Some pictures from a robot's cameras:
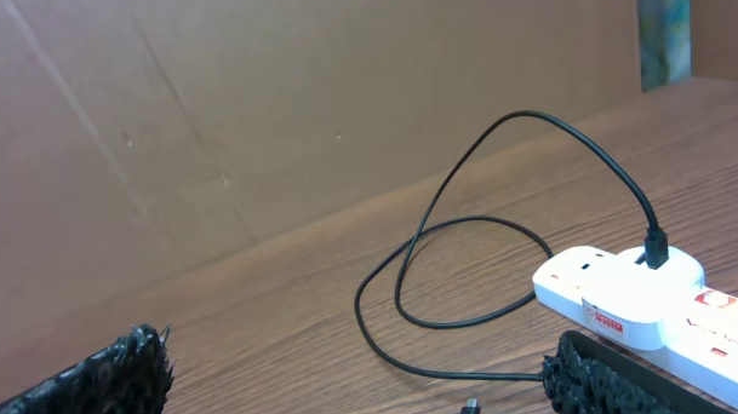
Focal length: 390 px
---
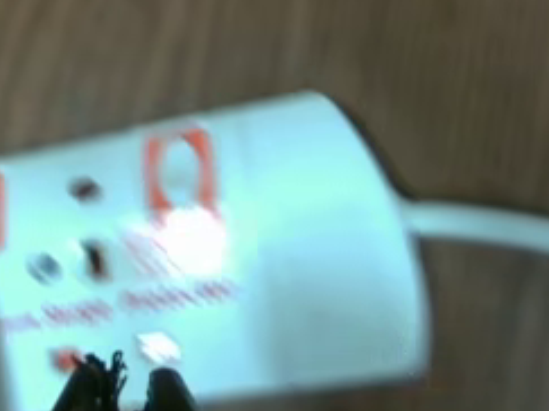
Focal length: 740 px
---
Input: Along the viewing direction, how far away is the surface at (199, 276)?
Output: 175 millimeters
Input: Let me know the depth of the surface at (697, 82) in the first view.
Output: 598 millimeters
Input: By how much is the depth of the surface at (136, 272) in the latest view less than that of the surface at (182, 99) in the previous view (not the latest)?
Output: 386 millimeters
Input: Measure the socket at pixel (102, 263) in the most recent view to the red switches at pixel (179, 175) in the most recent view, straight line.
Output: 29 millimeters
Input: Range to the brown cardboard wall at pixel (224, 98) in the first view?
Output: 569 millimeters
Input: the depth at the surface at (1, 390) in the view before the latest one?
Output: 537 millimeters
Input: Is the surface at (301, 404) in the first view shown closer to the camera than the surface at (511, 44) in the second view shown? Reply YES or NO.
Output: NO
